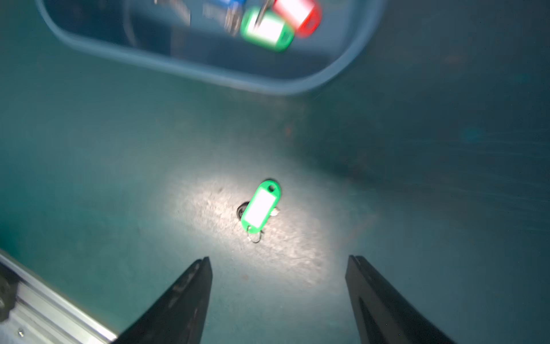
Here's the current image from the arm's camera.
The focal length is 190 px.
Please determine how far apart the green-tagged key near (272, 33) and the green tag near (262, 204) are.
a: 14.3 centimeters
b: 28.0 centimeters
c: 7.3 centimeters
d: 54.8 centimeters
a: 14.3 centimeters
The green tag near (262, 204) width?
2.2 centimeters
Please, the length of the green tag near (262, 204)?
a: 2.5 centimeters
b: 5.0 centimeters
b: 5.0 centimeters
